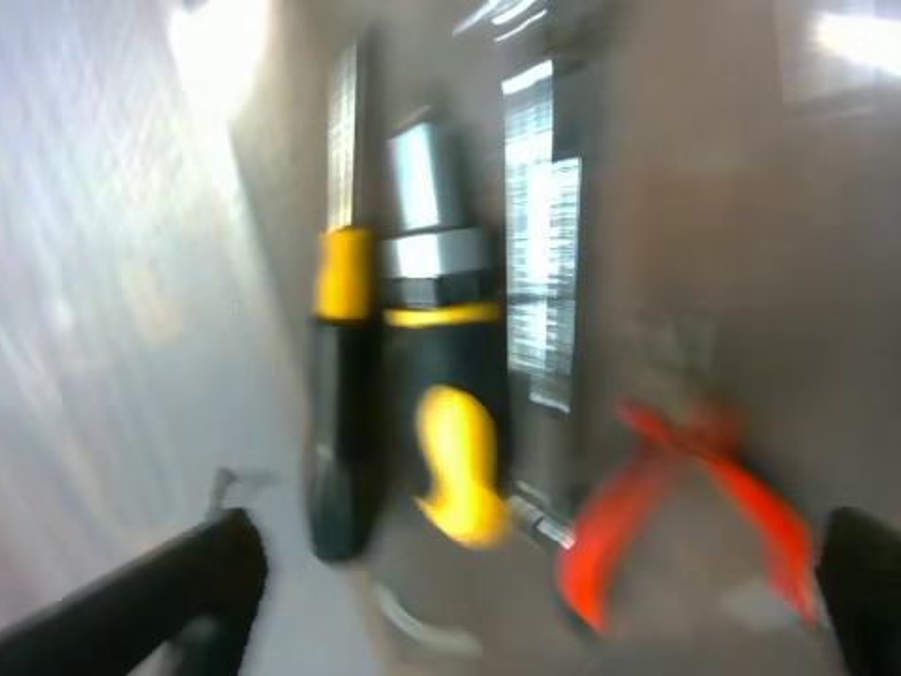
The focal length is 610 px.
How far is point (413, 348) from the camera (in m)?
0.162
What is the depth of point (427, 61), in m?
0.158
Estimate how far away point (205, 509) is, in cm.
20.4
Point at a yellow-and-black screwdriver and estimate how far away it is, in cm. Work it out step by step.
Pixel: (443, 316)
Edge pixels: (427, 113), (464, 545)
Size in pixels = sqrt((464 - 427)**2 + (545 - 113)**2) = 434 px
Physical size ~ 12.2 cm
Depth = focal length * physical size / size in pixels = 610 * 12.2 / 434 = 17.1 cm
